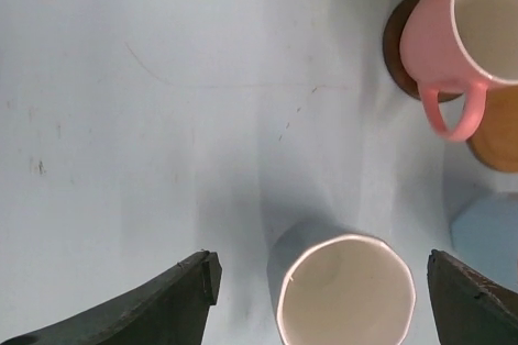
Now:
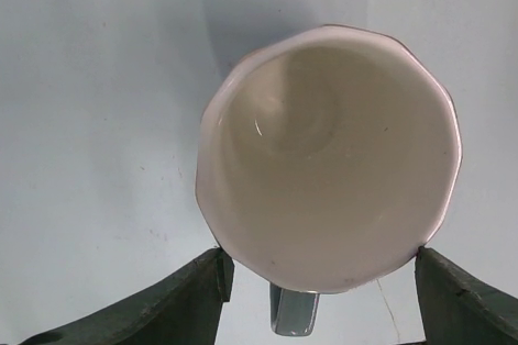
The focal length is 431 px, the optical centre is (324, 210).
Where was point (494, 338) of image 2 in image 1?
on the gripper
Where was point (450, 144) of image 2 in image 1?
[409, 292]
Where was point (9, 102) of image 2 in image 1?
[126, 244]
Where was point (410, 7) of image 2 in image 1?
[386, 199]
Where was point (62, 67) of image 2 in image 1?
[165, 224]
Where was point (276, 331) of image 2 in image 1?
out of view
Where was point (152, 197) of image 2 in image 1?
hidden
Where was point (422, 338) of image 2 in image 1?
out of view
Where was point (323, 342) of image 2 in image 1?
out of view
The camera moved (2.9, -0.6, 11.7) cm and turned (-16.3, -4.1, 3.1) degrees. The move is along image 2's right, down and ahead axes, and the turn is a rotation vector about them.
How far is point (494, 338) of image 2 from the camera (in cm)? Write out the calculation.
In image 1: it moves with the camera, so can't triangulate
Depth ≈ 8.1 cm
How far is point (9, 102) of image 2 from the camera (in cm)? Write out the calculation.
In image 1: (126, 244)
Lens distortion: small
With the camera's turn undone = (126, 244) rotated by (16.3, 4.1, -3.1) degrees = (159, 131)
Disparity in x = 159 - 9 = 150 px
Pixels from centre = 159 - 324 = -165 px
Depth = (focal length × move right - pixels from centre × move ahead) / disparity = (431 × 2.9 - (-165) × 11.7) / 150 = (1249.9 - (-1930.5)) / 150 = 3180.4 / 150 = 21.2 cm
